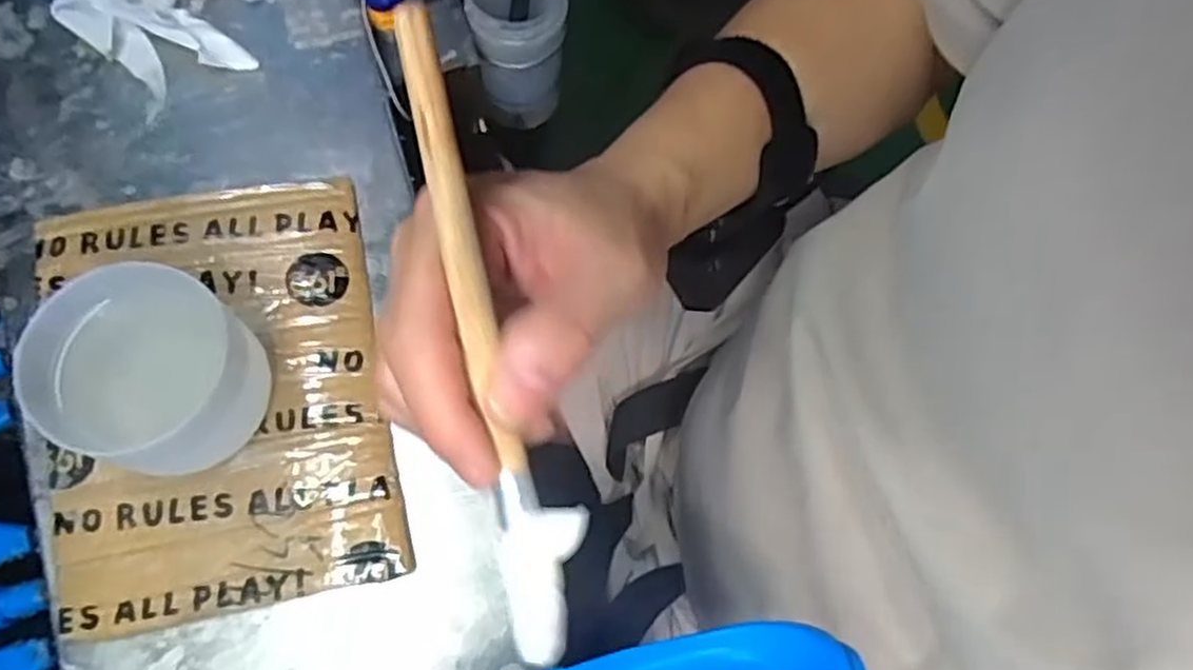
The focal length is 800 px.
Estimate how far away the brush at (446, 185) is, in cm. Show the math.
Opposite edges: (425, 9), (555, 667)
Physical span across the line of sight ≈ 18.6 cm
Span in the image = √((555 - 425)² + (667 - 9)²) = 671 px
Distance from the camera = focal length × physical span / span in the image = 800 × 18.6 / 671 = 22.2 cm
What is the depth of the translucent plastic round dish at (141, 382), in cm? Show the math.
Opposite edges: (12, 372), (272, 372)
Physical span across the line of sight ≈ 12.9 cm
Span in the image = 272 - 12 = 260 px
Distance from the camera = focal length × physical span / span in the image = 800 × 12.9 / 260 = 39.7 cm
